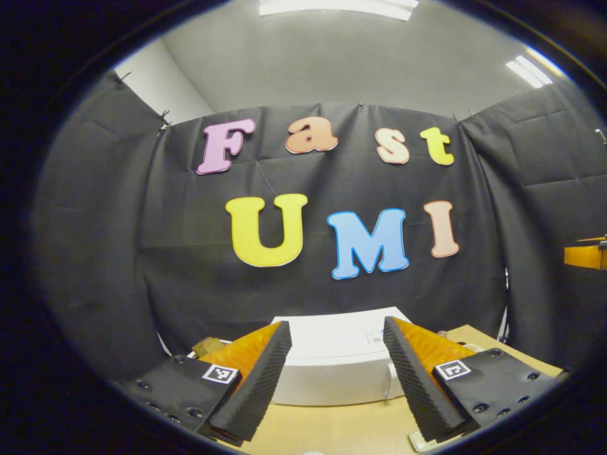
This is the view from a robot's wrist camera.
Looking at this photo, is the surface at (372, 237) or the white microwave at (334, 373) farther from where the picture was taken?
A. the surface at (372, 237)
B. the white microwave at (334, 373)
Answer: A
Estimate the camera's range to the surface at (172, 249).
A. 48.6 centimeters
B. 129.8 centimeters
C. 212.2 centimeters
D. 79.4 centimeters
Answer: D
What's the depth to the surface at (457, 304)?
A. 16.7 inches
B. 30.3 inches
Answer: B
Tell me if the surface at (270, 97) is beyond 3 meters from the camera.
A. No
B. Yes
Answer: A
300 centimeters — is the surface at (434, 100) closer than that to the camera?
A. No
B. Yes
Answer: B
